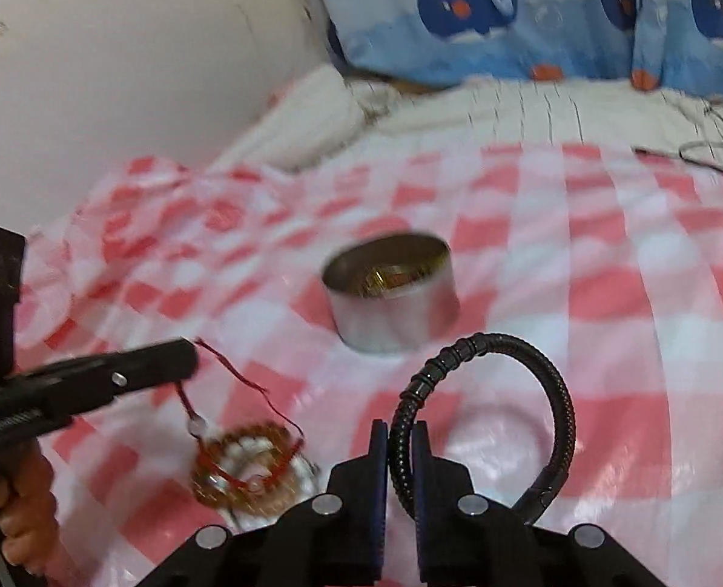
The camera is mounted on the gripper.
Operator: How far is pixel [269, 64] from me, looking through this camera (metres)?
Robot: 1.139 m
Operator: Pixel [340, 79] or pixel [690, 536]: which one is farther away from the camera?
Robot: pixel [340, 79]
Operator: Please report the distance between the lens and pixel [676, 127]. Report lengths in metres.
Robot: 0.430 m
